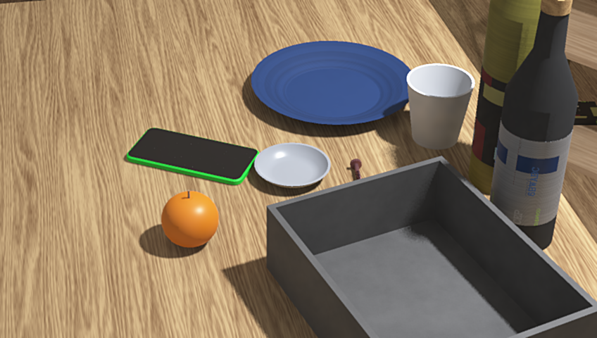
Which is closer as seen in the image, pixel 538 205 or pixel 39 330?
pixel 39 330

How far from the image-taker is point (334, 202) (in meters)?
1.203

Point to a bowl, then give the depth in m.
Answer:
(292, 165), 1.373 m

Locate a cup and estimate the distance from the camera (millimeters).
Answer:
(438,113), 1372 millimeters

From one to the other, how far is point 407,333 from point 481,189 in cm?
27.5

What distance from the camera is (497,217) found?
3.820ft

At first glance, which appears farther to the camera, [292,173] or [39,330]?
[292,173]

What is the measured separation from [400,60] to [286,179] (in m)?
0.305

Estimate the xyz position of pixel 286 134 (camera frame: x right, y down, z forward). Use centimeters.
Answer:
(-1.5, -4.5, 143.8)

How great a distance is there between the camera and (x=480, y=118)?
4.267ft

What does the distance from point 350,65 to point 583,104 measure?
1280 mm

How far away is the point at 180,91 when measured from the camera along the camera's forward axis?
1520 mm

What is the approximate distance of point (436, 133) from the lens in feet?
4.577

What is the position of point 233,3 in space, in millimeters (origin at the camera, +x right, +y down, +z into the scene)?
(-102, -258, 1740)

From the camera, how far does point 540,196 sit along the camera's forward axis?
1.200 meters

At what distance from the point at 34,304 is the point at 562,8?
61.6cm

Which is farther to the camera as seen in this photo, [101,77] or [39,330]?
[101,77]

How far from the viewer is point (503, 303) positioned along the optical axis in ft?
3.846

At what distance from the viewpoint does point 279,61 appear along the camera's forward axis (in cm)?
155.8
